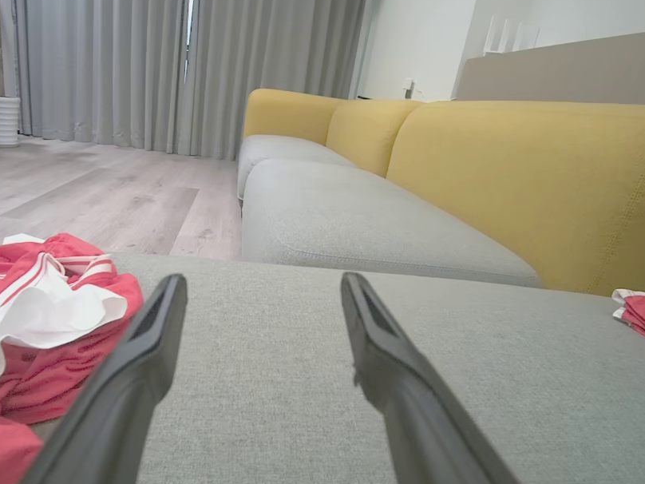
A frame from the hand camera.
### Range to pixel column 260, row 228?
0.86 m

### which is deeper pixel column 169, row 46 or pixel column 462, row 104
pixel column 169, row 46

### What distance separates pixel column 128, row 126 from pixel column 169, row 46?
0.80 m

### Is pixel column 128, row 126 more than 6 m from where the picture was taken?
no

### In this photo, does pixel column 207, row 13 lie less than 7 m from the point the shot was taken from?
yes

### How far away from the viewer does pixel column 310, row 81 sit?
3.66 m

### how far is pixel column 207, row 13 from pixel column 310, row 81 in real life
1.07 m

